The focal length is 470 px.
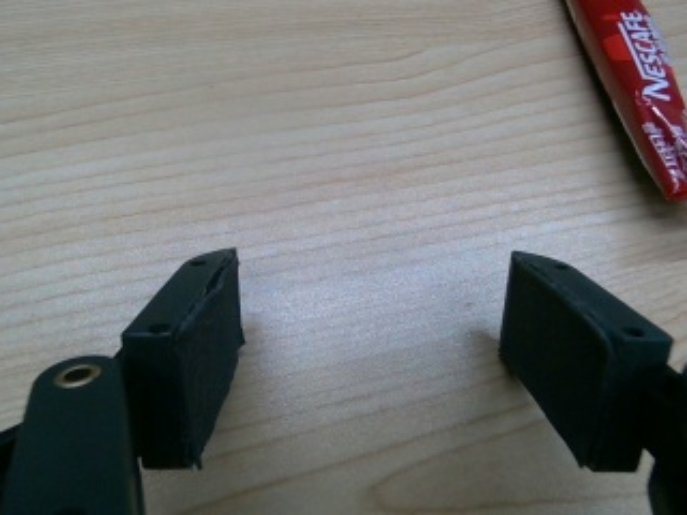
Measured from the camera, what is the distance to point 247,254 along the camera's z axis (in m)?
0.12

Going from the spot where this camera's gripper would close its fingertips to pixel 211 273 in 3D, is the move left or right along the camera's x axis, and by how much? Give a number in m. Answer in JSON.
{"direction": "left", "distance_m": 0.029}

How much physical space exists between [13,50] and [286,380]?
0.15 meters

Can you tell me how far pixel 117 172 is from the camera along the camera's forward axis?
13.1cm

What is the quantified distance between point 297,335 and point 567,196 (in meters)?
0.09

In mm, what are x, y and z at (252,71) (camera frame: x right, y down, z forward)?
(-31, -62, 154)

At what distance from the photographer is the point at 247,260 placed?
0.390 feet

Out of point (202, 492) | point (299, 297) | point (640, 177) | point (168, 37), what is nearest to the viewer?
point (202, 492)

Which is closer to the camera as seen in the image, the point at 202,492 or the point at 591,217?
the point at 202,492

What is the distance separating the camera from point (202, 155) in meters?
0.14

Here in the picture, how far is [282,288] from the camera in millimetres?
116

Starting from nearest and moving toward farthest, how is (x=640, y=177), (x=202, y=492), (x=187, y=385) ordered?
1. (x=187, y=385)
2. (x=202, y=492)
3. (x=640, y=177)

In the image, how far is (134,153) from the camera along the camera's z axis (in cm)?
13.5

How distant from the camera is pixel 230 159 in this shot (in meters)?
0.14

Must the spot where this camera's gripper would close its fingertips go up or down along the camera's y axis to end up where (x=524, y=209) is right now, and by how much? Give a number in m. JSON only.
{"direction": "up", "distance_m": 0.021}

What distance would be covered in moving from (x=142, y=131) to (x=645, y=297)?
5.75 inches

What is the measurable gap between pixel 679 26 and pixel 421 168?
0.401 ft

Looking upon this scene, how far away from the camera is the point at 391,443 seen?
0.10 m

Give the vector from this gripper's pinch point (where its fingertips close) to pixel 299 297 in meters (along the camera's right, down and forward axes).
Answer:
(-0.017, 0.002, 0.001)

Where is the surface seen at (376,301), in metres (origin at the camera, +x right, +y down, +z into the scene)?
(0.008, 0.011, 0.115)

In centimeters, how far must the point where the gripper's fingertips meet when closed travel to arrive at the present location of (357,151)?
4.6

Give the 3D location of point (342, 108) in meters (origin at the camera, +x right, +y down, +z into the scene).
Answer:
(-0.001, -0.047, 0.147)

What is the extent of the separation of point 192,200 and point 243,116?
34 mm

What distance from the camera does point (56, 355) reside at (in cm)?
10.5

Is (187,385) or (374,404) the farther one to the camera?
(374,404)

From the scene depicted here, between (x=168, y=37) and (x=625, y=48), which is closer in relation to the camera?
(x=625, y=48)

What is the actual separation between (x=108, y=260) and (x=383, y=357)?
0.241 feet
